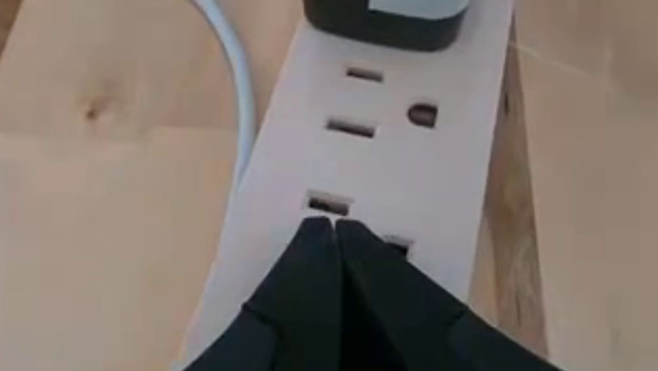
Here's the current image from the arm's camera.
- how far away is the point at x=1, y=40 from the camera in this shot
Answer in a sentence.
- It's roughly 5.6 inches from the lens.
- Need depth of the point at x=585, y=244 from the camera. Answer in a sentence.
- The point at x=585, y=244 sits about 4.9 inches away.
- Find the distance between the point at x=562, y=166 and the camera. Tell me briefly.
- Looks like 5.2 inches.
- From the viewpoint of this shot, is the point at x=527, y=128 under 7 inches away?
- yes
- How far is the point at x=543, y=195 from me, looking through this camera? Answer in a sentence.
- It's about 5.1 inches away.
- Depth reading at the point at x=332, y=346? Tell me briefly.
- About 2.7 inches.
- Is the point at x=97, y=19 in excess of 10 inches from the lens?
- no
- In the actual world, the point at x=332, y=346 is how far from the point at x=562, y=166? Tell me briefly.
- roughly 3.2 inches
